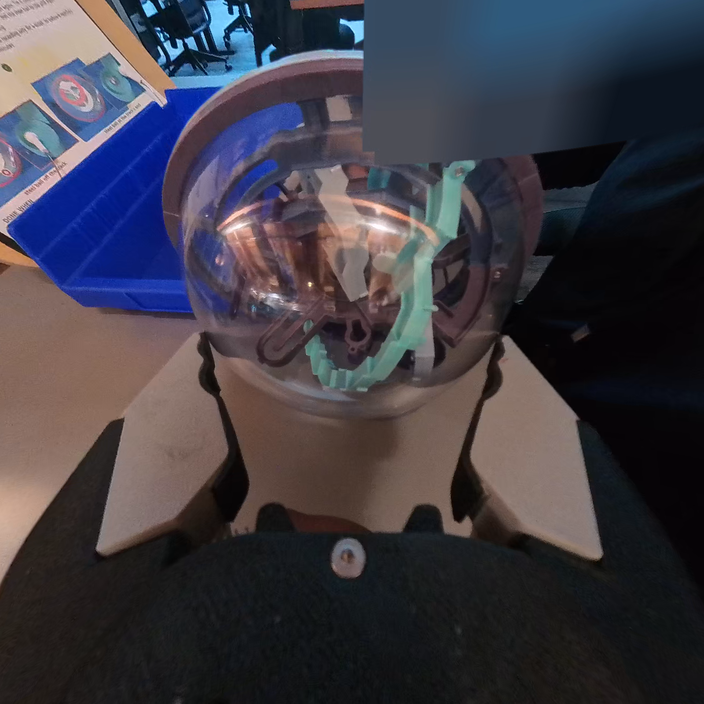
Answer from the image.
The vector from the beige table at (46, 362) to the blue plastic bin at (114, 236) has a length of 0.141 meters.
Going straight from the printed instruction sheet at (57, 95) to pixel (359, 194) covers 0.453 meters.
The distance between the camera and the blue plastic bin at (114, 236) comes out to 0.307 meters.
The beige table at (46, 362) is at a depth of 0.285 meters.
Seen from the camera, the printed instruction sheet at (57, 95) lies at a depth of 0.317 meters.
